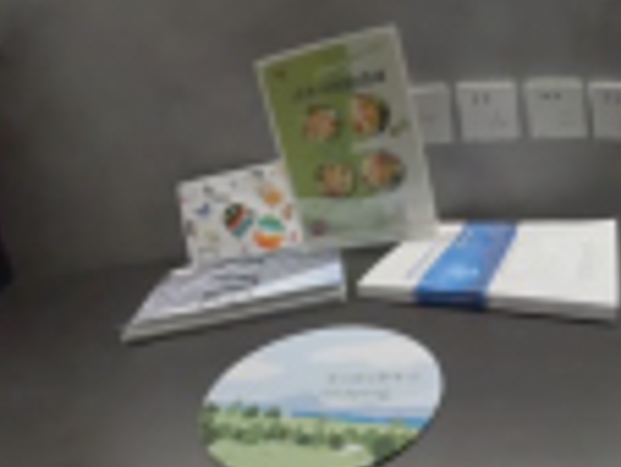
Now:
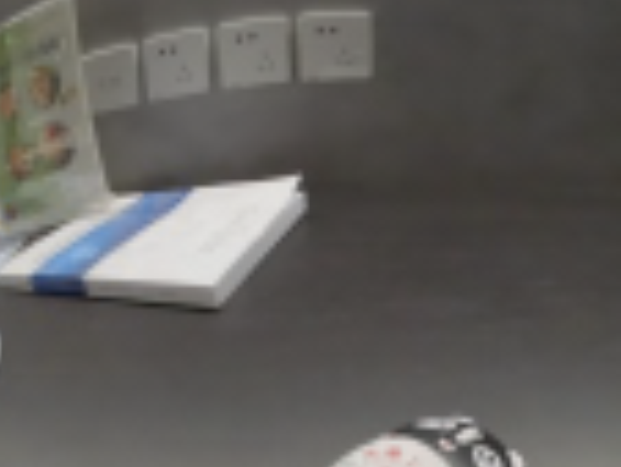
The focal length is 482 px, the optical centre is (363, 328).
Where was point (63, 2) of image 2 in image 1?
[386, 37]
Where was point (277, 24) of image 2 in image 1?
[574, 89]
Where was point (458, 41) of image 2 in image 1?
out of view
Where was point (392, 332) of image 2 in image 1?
out of view
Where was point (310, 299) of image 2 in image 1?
out of view
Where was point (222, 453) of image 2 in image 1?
out of view
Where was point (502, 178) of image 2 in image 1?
out of view
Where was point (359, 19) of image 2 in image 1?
out of view
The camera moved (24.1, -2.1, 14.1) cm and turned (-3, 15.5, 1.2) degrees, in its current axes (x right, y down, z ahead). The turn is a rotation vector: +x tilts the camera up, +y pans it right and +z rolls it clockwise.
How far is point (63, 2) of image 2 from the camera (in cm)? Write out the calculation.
In image 1: (386, 37)
Lens distortion: too large to triangulate
Estimated depth ≈ 38.5 cm
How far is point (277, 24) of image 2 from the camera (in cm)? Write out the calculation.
In image 1: (574, 89)
Lens distortion: too large to triangulate
Estimated depth ≈ 49.7 cm
